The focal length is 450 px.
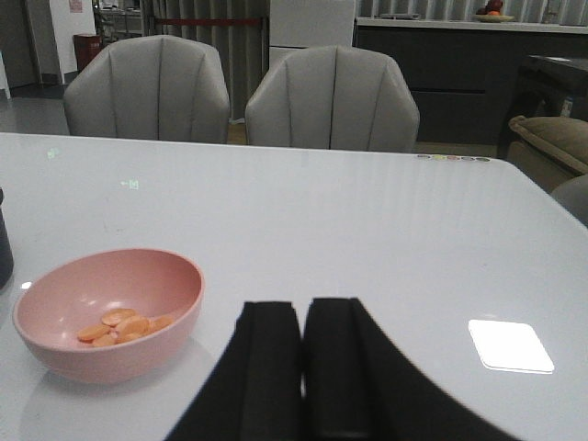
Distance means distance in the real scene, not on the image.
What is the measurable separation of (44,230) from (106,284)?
216mm

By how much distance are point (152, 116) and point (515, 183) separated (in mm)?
1054

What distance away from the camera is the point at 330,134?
1337 mm

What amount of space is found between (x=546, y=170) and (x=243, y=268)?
1244 millimetres

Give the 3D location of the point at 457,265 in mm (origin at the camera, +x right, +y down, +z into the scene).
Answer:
(188, 62, 512)

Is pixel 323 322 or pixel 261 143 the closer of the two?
pixel 323 322

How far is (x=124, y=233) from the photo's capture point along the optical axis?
555mm

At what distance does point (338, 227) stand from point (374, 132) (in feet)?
2.448

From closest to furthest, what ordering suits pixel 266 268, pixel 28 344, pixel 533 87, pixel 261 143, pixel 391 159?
pixel 28 344, pixel 266 268, pixel 391 159, pixel 261 143, pixel 533 87

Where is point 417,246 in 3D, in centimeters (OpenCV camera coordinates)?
(15.2, 4.4, 54.8)

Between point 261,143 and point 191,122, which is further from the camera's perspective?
point 191,122

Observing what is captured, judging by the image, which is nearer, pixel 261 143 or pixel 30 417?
pixel 30 417

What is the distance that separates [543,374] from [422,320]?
4.01 inches

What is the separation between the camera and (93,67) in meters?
1.321

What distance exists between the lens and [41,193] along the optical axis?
2.169 feet

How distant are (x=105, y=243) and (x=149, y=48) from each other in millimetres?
1015

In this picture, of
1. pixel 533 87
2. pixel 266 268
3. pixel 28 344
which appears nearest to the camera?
pixel 28 344

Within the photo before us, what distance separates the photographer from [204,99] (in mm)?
1300

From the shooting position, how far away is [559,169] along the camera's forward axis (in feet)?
4.387

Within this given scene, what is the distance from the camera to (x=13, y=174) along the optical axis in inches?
28.66

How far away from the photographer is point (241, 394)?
0.079 metres

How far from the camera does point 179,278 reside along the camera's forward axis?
1.305 ft

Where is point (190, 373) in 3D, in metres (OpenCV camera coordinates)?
(-0.077, 0.125, 0.348)
